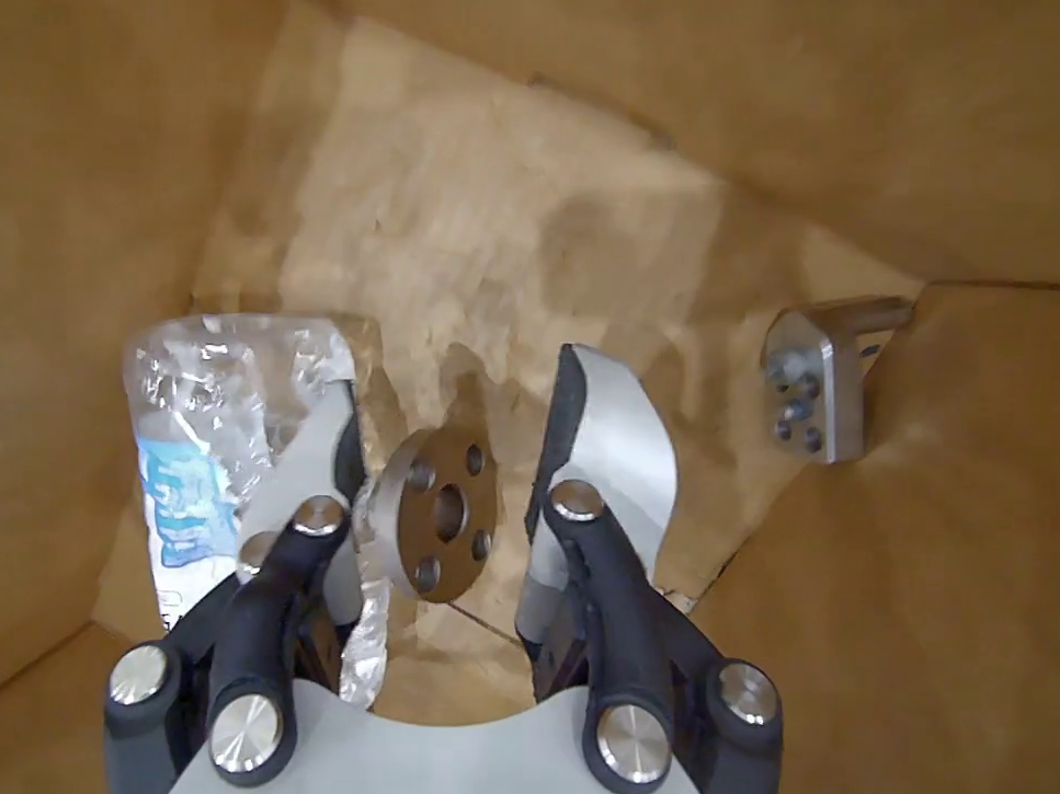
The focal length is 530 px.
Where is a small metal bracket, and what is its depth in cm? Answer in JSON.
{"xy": [824, 390], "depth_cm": 13.8}
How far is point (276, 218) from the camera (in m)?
0.187
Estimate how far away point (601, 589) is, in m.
0.073
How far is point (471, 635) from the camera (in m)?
0.205
